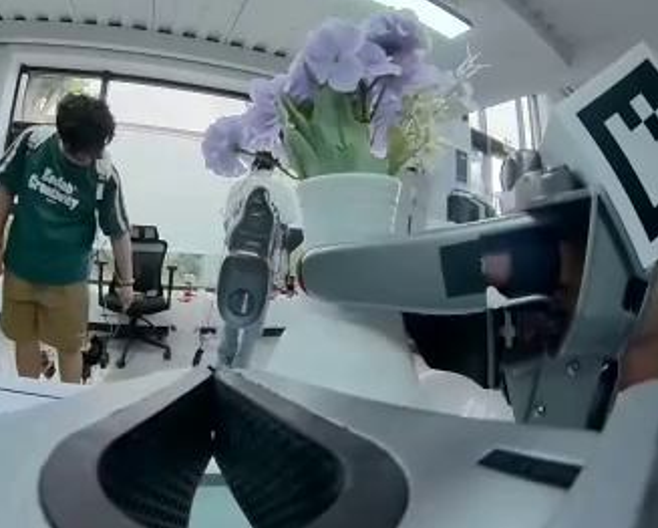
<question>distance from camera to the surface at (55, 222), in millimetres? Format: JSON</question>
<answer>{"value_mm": 785}</answer>
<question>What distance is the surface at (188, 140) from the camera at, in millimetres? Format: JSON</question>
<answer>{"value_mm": 2584}</answer>
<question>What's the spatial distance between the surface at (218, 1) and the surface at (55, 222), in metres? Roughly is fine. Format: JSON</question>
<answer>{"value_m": 2.11}</answer>
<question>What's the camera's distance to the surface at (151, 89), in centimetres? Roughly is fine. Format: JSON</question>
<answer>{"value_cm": 229}</answer>
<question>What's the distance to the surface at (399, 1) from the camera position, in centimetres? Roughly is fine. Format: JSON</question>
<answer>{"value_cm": 149}</answer>
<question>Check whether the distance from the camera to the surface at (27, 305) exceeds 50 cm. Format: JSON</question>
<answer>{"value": true}</answer>
